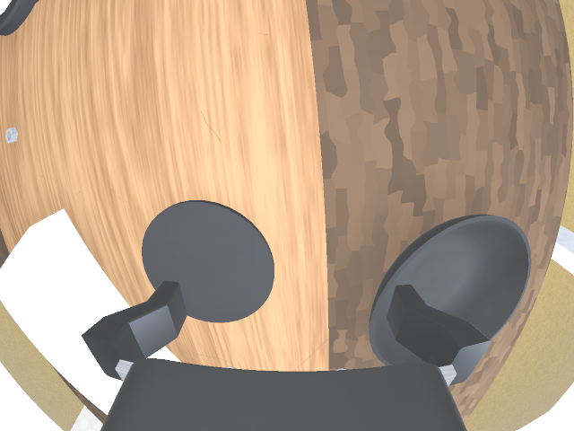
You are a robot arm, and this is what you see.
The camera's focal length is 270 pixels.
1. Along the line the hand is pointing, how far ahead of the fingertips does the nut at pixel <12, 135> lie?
To be level with the nut at pixel <12, 135>, the gripper must still advance 4.9 cm.
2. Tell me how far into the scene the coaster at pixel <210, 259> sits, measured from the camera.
The coaster at pixel <210, 259> is at a depth of 17.3 cm.
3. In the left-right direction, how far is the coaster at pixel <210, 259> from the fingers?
Laterally, the coaster at pixel <210, 259> lies away from the gripper tips by 5.2 cm left.
